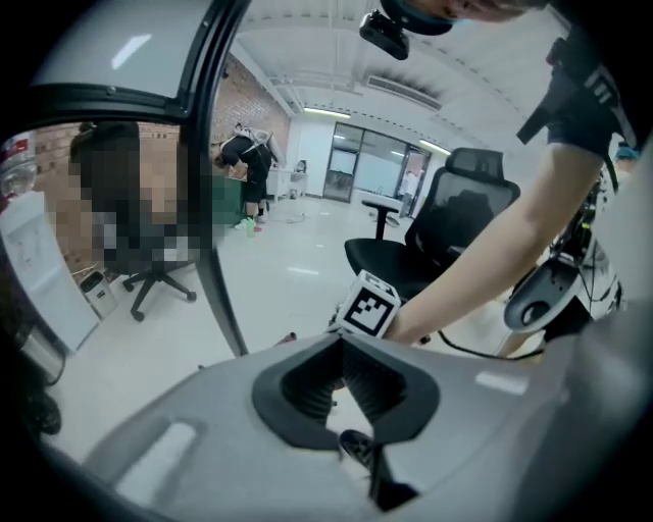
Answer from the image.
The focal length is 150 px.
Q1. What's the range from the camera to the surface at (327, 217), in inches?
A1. Estimated at 101.8 in.

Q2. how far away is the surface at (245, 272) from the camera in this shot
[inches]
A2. About 41.3 in.

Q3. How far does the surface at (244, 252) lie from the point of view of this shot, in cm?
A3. Its depth is about 126.4 cm.

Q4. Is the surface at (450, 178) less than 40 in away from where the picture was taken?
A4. Yes

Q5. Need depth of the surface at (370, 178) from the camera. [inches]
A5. Somewhere near 142.5 in.

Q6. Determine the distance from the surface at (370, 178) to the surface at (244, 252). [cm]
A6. I'd say 355.7 cm.

